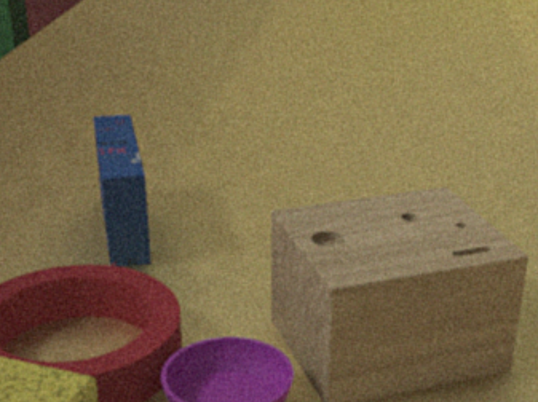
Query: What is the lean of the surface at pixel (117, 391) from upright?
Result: around 0 degrees
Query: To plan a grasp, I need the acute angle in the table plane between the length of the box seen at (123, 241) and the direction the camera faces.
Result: around 12 degrees
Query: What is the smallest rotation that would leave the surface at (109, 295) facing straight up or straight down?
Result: around 90 degrees
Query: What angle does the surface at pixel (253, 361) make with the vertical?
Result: around 24 degrees
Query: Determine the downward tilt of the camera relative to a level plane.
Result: around 25 degrees
